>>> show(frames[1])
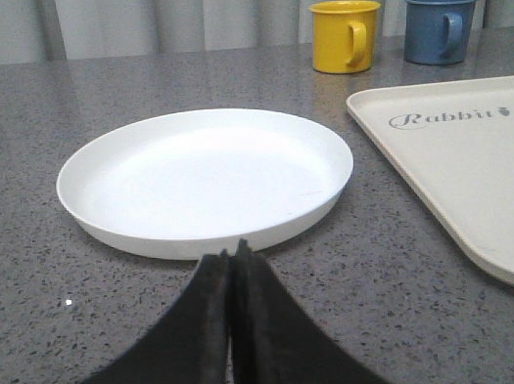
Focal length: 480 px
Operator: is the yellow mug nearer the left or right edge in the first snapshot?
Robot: right
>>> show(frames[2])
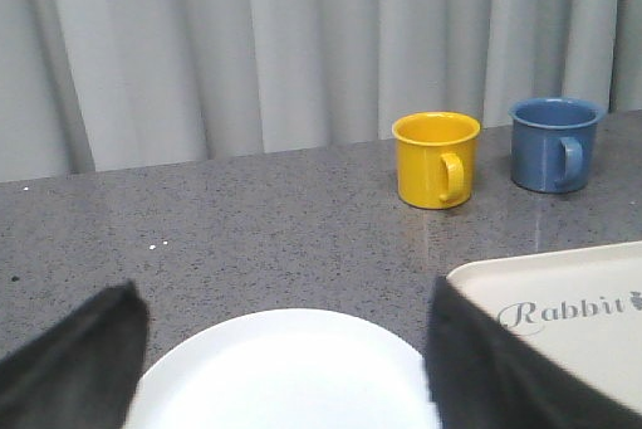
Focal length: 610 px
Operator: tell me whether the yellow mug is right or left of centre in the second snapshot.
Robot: right
